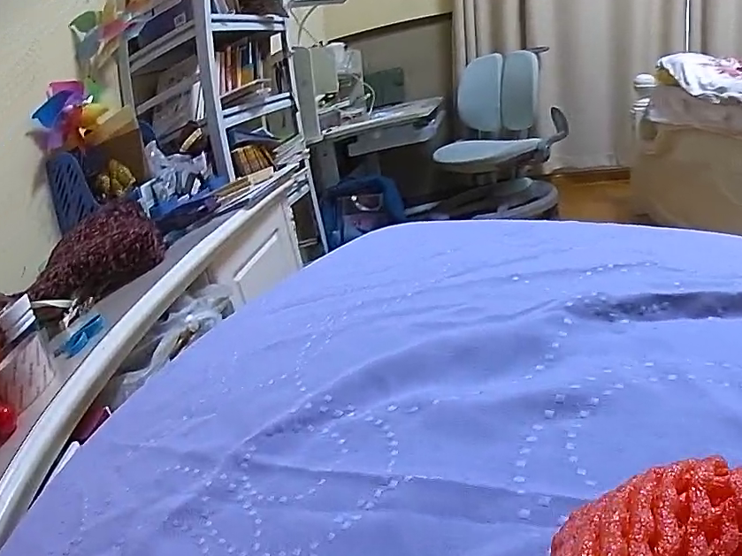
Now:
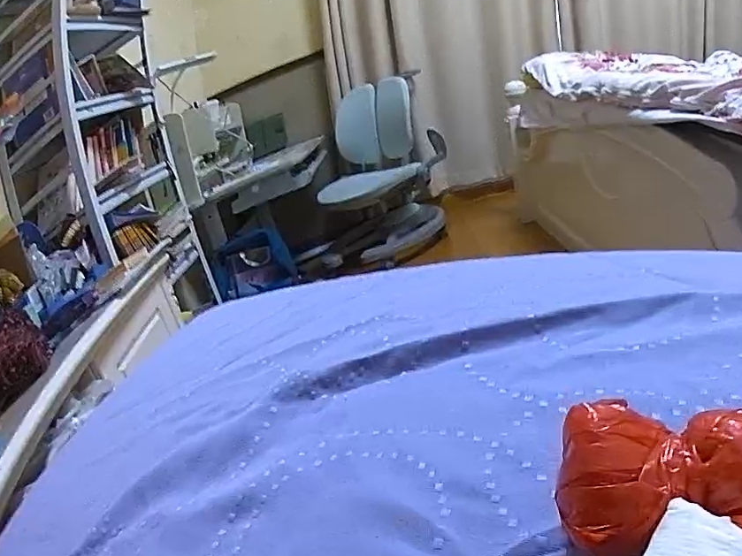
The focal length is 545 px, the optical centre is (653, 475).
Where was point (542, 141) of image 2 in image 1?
[669, 138]
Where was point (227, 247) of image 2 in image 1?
[339, 188]
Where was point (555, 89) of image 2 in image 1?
[695, 89]
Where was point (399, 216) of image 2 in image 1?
[510, 187]
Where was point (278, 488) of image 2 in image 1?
[611, 394]
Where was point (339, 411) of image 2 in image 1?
[652, 337]
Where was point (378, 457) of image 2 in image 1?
[725, 384]
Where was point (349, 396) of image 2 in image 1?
[658, 326]
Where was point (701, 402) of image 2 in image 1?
out of view
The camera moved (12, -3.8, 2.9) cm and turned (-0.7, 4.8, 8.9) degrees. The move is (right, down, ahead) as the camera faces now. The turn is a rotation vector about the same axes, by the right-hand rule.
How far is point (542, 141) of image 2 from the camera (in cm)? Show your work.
Match in image 1: (669, 138)
Lens distortion: too large to triangulate
Depth ≈ 161.0 cm
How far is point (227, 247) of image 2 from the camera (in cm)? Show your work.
Match in image 1: (339, 188)
Lens distortion: too large to triangulate
Depth ≈ 131.3 cm
